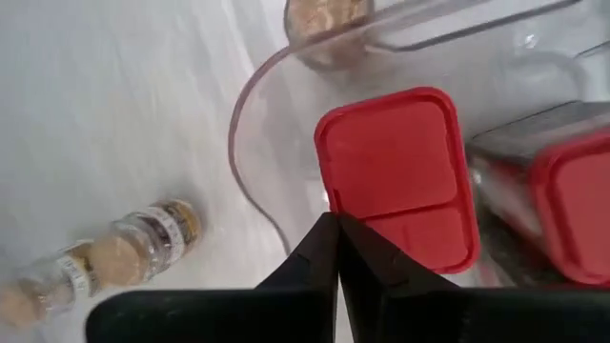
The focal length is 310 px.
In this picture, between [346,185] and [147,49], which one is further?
[147,49]

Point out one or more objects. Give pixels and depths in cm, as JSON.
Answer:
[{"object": "red square-topped box", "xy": [396, 176], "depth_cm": 10.4}]

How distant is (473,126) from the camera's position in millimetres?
178

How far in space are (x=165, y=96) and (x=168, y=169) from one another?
0.164ft

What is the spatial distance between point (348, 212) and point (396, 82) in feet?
0.349

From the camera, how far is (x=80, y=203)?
23.5 centimetres

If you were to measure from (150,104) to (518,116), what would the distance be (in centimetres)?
23.1

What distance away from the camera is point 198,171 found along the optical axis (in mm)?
214

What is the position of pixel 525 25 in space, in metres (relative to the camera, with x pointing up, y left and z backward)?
(0.080, -0.116, -0.166)

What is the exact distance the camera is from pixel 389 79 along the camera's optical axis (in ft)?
0.599

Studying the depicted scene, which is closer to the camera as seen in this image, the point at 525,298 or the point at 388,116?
the point at 525,298

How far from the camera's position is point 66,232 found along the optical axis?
242 mm

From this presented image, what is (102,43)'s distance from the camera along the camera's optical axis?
21.0 cm

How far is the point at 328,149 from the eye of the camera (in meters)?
0.105

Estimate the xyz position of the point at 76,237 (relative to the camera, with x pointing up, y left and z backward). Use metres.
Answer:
(-0.051, 0.184, -0.242)

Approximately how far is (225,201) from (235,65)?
0.091m

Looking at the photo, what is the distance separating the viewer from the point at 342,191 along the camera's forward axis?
0.107 m

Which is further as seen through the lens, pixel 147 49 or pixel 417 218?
pixel 147 49
